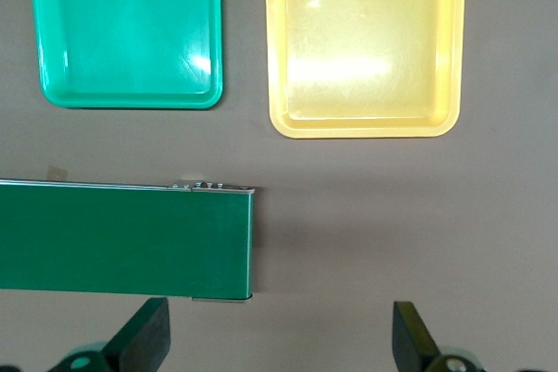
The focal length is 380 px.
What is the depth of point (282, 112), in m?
0.540
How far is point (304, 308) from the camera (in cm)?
59.9
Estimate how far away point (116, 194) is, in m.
0.501
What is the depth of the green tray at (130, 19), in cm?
51.8
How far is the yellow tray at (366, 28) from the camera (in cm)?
52.1
